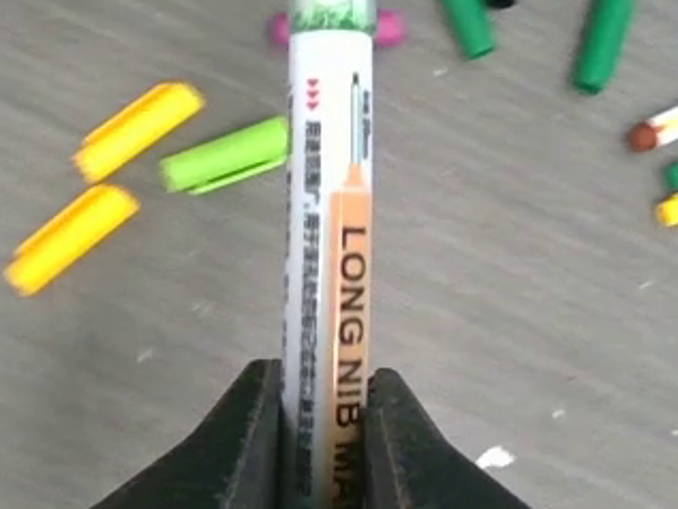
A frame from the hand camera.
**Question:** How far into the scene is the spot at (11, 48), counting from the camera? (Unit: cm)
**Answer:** The spot at (11, 48) sits about 29.2 cm away.

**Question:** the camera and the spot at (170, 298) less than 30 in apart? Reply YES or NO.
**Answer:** YES

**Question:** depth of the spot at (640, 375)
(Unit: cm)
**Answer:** It's about 31.6 cm away.

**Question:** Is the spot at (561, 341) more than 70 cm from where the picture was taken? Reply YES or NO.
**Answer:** NO

